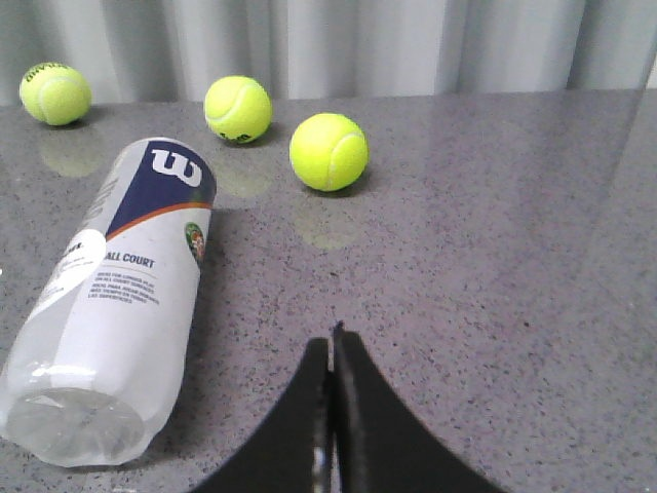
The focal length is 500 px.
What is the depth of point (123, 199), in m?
0.292
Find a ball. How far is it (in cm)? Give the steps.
Location: (55, 92)
Opposite edges: (55, 63), (55, 124)
Size in the image = 124 - 63 = 61 px
Physical size: about 6.4 cm
Depth = focal length * physical size / size in the image = 500 * 6.4 / 61 = 52.5 cm
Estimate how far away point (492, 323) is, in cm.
31.2
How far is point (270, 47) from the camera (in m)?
0.627
